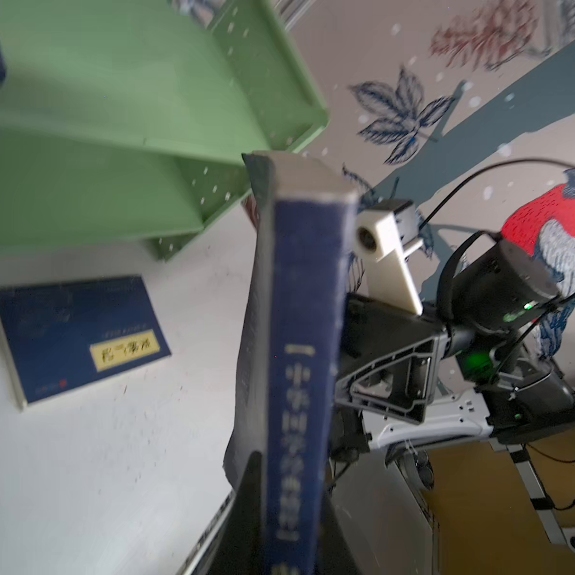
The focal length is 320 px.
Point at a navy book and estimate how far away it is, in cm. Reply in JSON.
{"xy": [81, 330], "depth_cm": 41.1}
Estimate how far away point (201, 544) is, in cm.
42.1
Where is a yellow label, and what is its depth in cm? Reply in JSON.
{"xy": [122, 350], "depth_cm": 43.9}
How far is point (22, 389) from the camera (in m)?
0.338
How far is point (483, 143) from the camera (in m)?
0.631
